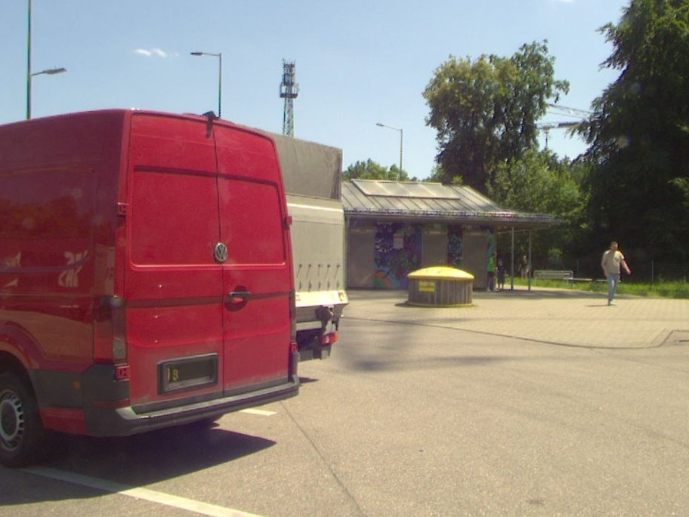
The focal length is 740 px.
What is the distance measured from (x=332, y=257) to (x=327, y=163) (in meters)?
1.14

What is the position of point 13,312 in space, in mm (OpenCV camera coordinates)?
(-2414, 376, 5407)

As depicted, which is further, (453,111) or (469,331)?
(453,111)

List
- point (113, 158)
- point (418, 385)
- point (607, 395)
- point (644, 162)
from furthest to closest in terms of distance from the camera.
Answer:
1. point (644, 162)
2. point (418, 385)
3. point (607, 395)
4. point (113, 158)

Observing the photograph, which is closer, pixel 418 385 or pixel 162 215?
pixel 162 215

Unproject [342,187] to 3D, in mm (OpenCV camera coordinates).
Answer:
(-24, -886, 9663)

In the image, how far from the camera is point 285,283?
20.2 feet

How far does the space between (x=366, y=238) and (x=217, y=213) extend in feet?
77.9

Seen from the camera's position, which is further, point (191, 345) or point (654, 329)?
point (654, 329)

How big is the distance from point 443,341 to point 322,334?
5329 mm

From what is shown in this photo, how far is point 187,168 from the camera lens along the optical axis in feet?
17.6

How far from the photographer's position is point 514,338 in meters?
14.3

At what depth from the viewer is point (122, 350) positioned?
4.87 meters

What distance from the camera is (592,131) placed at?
172ft

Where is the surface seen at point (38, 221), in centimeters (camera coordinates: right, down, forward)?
(-221, -26, 536)

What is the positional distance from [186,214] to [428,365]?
20.7 feet

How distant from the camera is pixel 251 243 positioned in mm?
5813

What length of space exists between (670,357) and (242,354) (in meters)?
8.38

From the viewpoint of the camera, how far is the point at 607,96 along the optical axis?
173 feet

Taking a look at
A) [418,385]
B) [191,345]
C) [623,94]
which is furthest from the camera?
[623,94]

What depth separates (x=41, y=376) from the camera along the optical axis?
5.18m

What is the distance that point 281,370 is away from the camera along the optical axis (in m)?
6.10

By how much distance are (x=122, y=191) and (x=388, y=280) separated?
24885 millimetres
